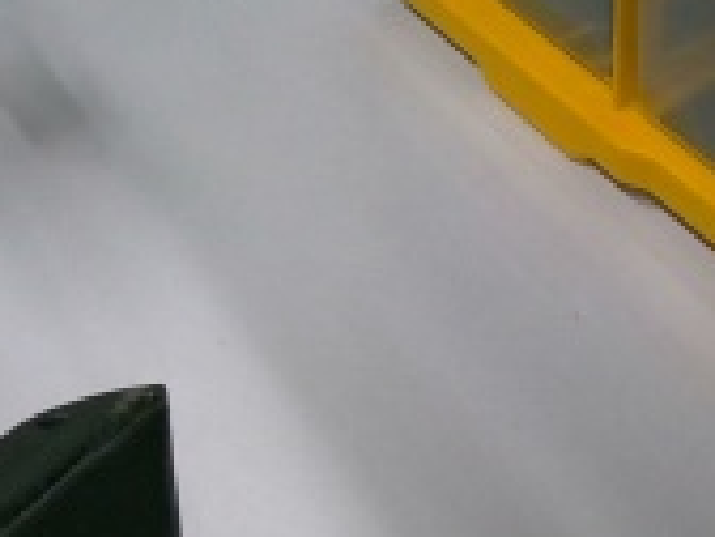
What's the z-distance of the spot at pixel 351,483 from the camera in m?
around 0.245 meters
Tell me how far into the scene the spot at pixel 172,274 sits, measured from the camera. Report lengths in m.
around 0.308 meters
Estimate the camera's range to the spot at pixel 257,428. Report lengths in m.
around 0.263 meters
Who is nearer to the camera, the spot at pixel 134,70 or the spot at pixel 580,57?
the spot at pixel 580,57
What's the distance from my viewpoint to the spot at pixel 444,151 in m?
around 0.322 meters
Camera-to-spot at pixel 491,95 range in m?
around 0.336 meters
